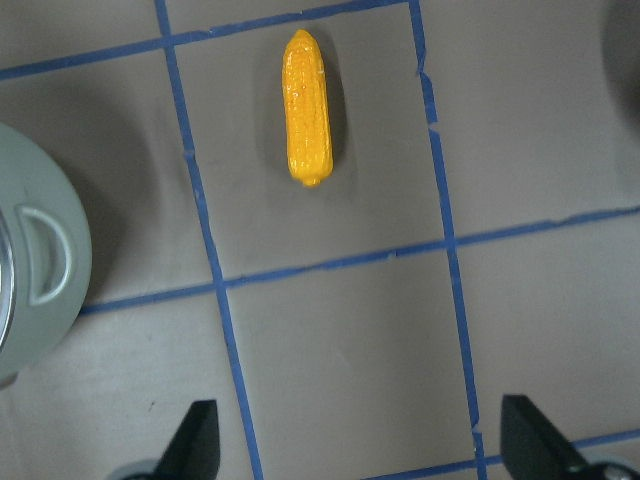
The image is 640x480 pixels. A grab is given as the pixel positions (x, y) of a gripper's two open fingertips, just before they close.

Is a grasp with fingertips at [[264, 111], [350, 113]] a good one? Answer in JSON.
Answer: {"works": true}

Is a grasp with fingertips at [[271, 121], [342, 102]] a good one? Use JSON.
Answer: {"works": true}

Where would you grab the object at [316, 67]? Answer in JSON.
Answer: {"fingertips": [[274, 113], [339, 109]]}

